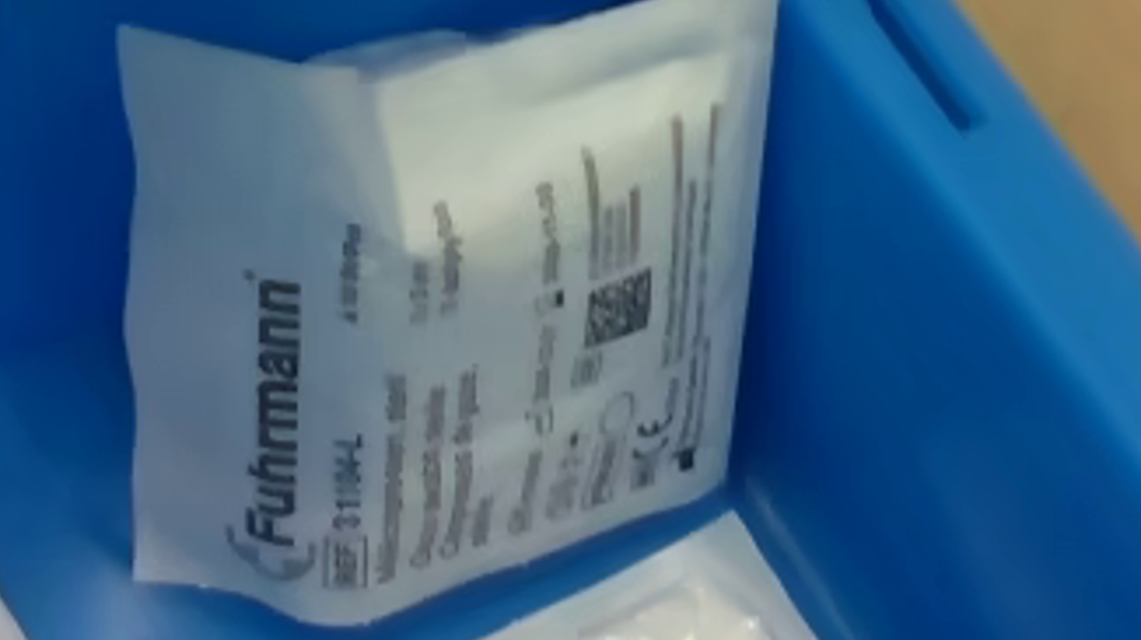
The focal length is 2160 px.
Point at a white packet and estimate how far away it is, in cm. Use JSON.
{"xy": [442, 271], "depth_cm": 21.2}
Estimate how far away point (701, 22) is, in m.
0.22
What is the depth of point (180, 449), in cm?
23.1
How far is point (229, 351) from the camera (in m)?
0.22
